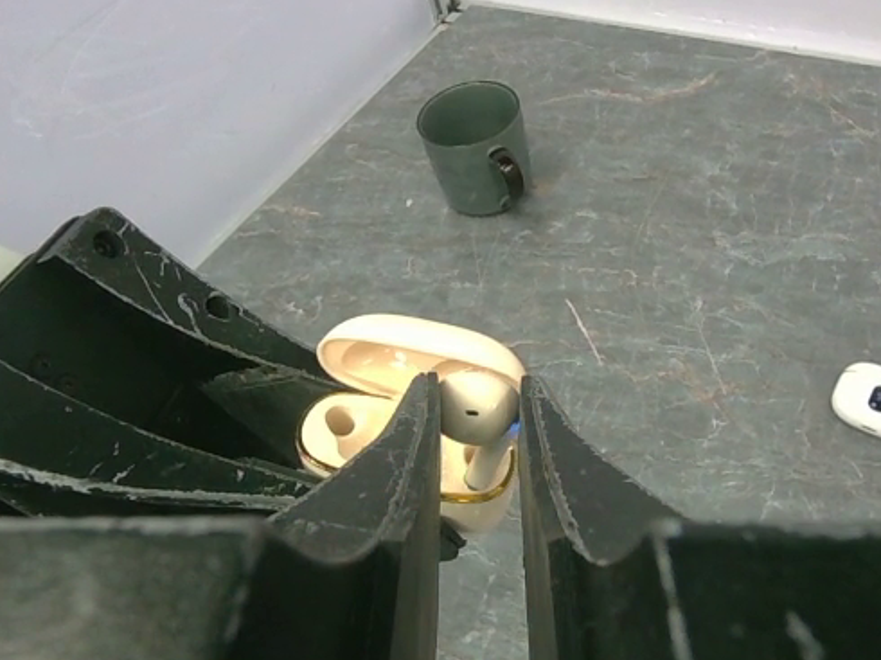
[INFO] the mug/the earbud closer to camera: The earbud.
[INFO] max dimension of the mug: 11.8cm.
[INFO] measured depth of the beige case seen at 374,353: 17.2cm.
